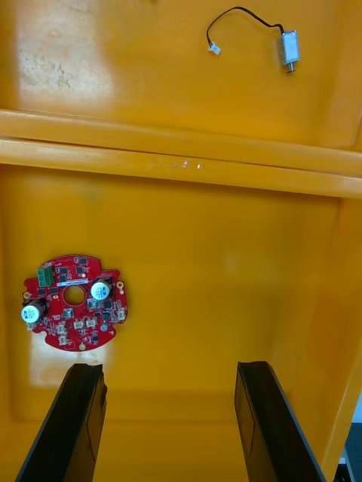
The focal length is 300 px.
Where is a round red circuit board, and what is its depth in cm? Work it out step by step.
Location: (73, 303)
Edge pixels: (23, 303), (126, 303)
Size in pixels = 126 - 23 = 103 px
True size ~ 9.0 cm
Depth = focal length * true size / size in pixels = 300 * 9.0 / 103 = 26.2 cm
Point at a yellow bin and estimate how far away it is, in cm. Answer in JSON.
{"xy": [218, 256], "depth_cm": 27.6}
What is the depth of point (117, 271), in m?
0.27
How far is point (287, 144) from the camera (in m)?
0.19
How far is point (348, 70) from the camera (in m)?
0.24
